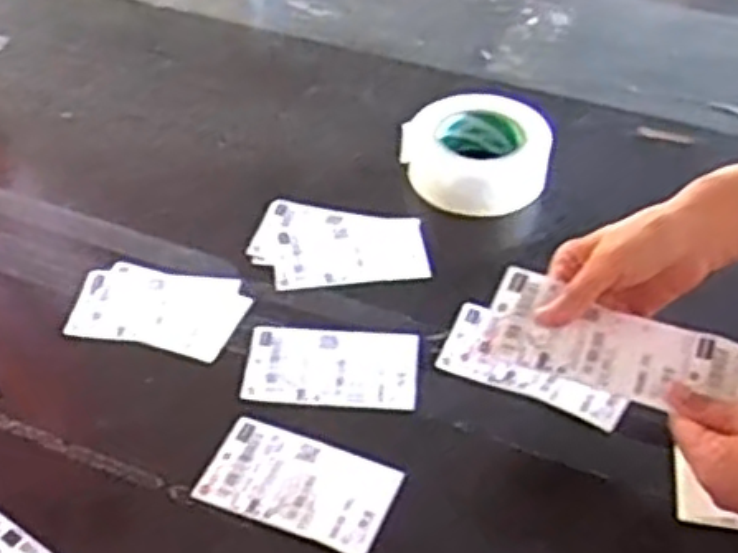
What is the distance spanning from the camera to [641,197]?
49.81 inches

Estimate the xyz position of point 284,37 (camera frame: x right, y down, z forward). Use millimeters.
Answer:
(-115, -318, 1325)

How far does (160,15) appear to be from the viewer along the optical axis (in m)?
1.231

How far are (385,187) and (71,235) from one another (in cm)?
32.3

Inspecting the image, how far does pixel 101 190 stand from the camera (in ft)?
3.310

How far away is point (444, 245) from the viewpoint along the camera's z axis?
3.226 feet

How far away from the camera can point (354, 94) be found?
1125 mm

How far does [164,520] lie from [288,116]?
53.9 centimetres

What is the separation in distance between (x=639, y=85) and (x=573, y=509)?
0.699 m

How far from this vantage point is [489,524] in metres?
0.725

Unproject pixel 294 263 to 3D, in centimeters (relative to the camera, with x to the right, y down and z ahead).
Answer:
(-7.1, -1.1, 91.6)

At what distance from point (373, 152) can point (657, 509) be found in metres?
0.488

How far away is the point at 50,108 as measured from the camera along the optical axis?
1.071m

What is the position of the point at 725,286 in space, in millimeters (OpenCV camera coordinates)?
(404, 13, 1135)

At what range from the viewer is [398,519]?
2.352 ft

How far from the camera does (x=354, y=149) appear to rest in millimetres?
1058
